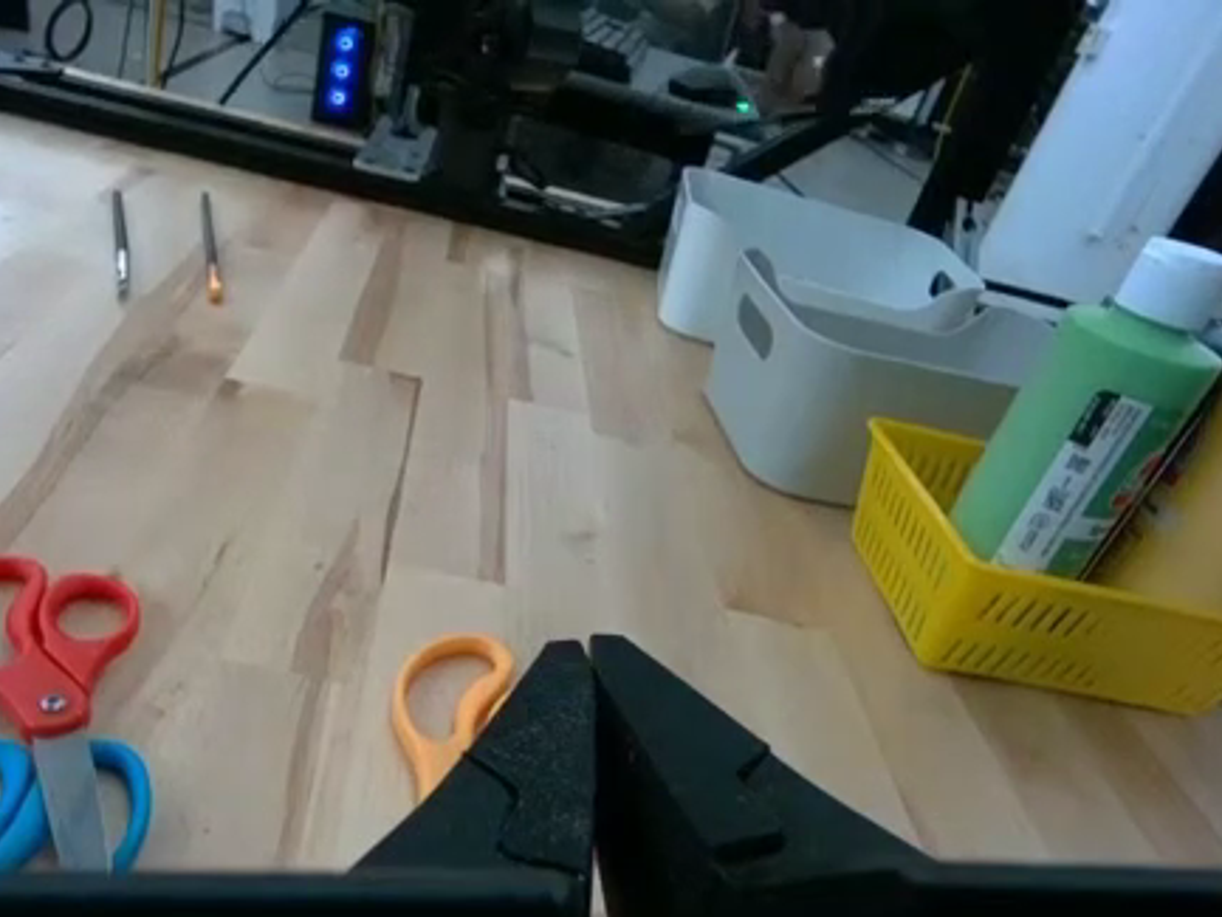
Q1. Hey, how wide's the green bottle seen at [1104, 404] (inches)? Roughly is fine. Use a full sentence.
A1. Width-wise, the green bottle seen at [1104, 404] comes in at 2 in.

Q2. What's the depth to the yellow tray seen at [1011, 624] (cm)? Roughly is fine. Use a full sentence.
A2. Measured from the camera, the yellow tray seen at [1011, 624] is 33 cm away.

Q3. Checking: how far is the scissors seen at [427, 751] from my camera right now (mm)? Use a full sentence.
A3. The estimated depth of the scissors seen at [427, 751] from the camera is 252 mm.

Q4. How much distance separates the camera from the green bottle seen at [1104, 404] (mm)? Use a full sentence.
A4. The z-distance from the camera to the green bottle seen at [1104, 404] is 293 mm.

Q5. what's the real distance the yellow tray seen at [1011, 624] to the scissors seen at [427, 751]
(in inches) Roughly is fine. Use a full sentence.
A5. As the crow flies, the yellow tray seen at [1011, 624] to the scissors seen at [427, 751] is 9 in.

